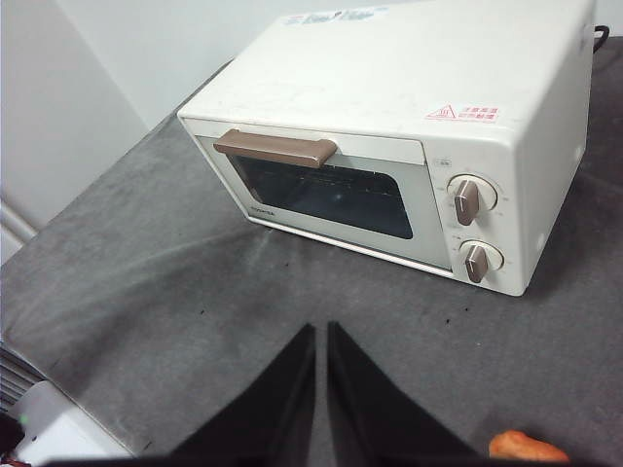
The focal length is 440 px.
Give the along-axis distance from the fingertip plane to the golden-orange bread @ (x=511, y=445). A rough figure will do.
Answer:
About 0.13 metres.
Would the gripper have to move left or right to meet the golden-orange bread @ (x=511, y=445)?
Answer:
Right.
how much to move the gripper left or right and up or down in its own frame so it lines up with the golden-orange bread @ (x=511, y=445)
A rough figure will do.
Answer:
Right 0.14 metres, down 0.18 metres.
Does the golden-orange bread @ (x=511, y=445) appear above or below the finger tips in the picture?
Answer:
Below.
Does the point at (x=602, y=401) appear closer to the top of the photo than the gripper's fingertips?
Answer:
No.
